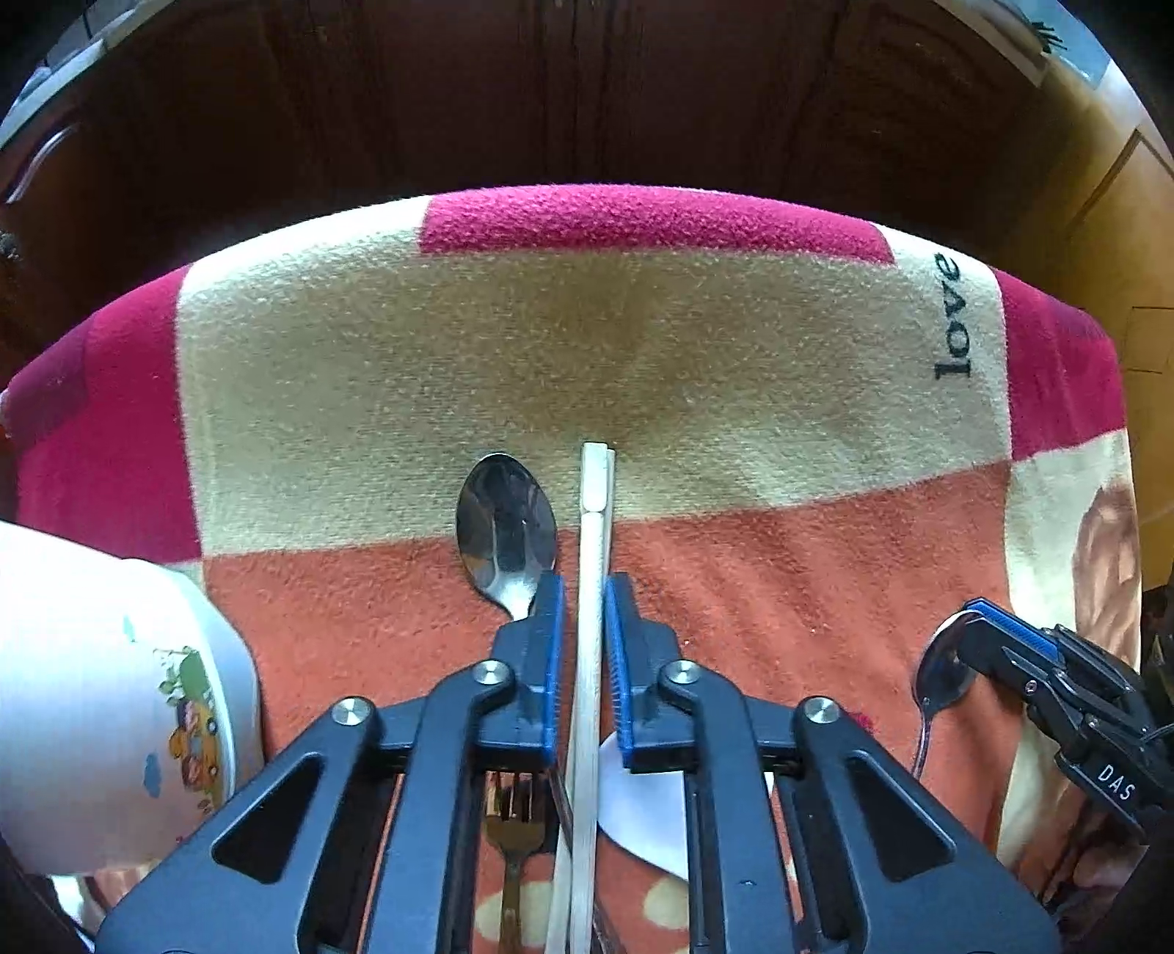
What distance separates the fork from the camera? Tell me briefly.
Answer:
About 10.9cm from the camera.
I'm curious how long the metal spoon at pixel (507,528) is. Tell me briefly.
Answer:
Around 4.5cm long.
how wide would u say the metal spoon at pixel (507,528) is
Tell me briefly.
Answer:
I'd estimate 2.9cm.
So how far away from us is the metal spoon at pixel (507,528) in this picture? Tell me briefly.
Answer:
Roughly 12.6cm.
